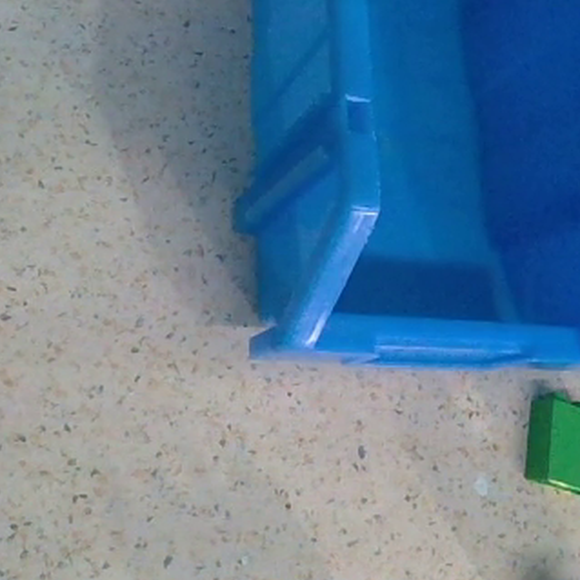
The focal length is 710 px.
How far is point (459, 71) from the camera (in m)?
0.39
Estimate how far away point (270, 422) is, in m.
0.30
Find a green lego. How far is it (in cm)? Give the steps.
Pixel: (566, 430)
Endpoints: (562, 488), (570, 401)
Size in the image = sqrt((570 - 562)^2 + (488 - 401)^2) = 87 px
Real size ≈ 4.0 cm
Depth = focal length * real size / size in the image = 710 * 4.0 / 87 = 32.6 cm
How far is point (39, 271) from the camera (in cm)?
28.8
